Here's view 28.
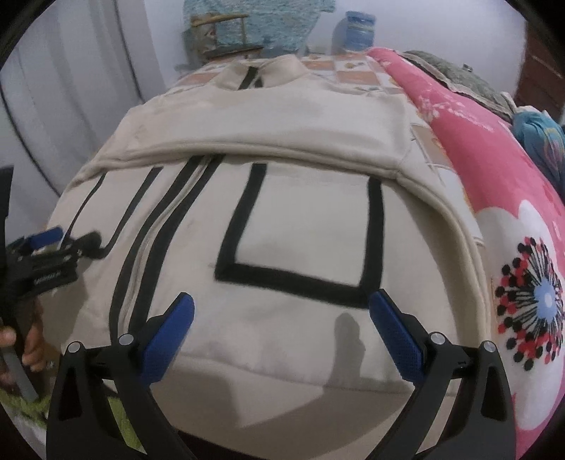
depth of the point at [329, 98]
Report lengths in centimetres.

Around 25.1 centimetres

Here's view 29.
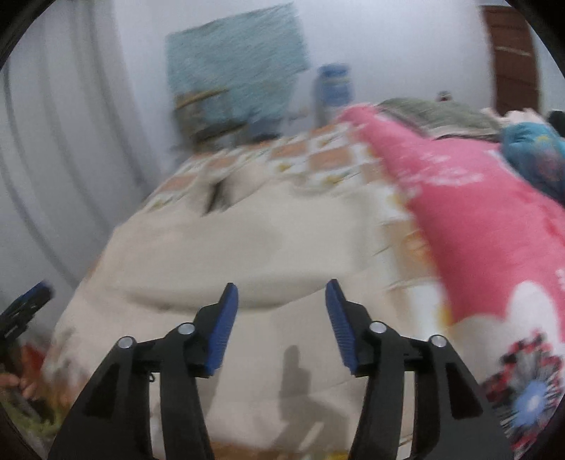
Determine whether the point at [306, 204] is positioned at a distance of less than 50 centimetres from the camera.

Yes

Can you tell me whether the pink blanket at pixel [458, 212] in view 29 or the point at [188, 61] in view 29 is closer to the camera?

The pink blanket at pixel [458, 212] in view 29

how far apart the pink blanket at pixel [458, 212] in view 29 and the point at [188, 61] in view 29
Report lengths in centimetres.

Around 226.9 centimetres

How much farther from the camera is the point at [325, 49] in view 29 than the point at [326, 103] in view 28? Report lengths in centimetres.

109.0 centimetres

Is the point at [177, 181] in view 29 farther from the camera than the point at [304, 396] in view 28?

Yes

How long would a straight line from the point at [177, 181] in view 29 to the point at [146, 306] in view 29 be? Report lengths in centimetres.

Around 40.5 centimetres

